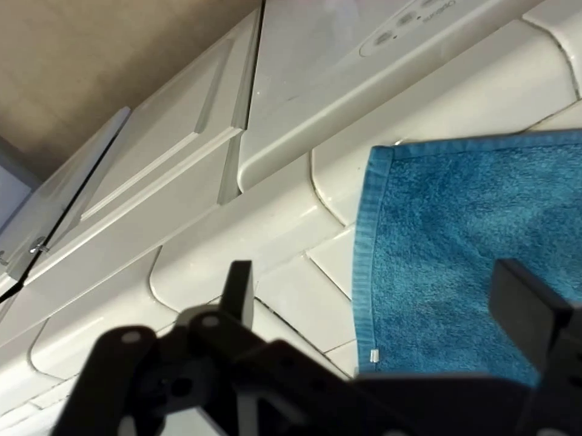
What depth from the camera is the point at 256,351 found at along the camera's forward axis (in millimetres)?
96

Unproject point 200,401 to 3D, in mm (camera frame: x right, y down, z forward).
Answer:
(-23, 48, 115)

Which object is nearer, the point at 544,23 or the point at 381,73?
the point at 544,23

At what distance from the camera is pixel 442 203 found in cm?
29.0

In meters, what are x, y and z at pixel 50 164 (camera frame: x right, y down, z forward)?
(-0.743, -0.166, 1.375)

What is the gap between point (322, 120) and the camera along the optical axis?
0.338 m

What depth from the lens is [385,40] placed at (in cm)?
35.9

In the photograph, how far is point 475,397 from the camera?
0.089m

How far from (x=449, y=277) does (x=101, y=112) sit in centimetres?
120.0

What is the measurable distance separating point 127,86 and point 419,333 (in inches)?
43.92

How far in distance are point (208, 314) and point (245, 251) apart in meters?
0.203

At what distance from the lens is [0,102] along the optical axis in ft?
4.144

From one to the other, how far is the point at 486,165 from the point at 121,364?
24.2 cm

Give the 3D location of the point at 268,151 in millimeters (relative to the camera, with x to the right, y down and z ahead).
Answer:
(-18, -53, 355)

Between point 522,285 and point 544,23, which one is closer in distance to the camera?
point 522,285

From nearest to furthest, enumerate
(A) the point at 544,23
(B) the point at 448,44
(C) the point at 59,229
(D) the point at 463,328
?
(A) the point at 544,23
(B) the point at 448,44
(D) the point at 463,328
(C) the point at 59,229

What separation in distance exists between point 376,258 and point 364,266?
0.037ft

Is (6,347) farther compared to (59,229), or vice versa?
(59,229)

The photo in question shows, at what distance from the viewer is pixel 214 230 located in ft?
1.083

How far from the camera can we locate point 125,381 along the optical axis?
0.092 metres

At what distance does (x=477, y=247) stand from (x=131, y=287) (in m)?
0.265

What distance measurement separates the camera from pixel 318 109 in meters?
0.343

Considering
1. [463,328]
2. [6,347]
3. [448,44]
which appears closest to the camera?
[448,44]
